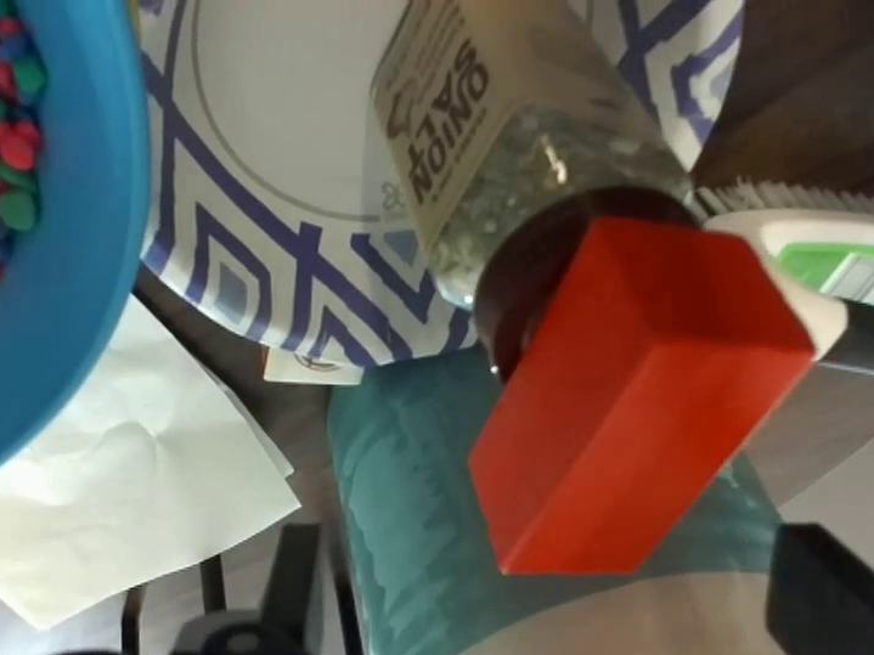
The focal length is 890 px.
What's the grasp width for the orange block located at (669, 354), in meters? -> Approx. 0.04 meters.
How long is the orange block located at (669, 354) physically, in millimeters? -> Approx. 67 millimeters.
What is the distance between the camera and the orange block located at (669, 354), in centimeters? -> Approx. 12 centimeters.
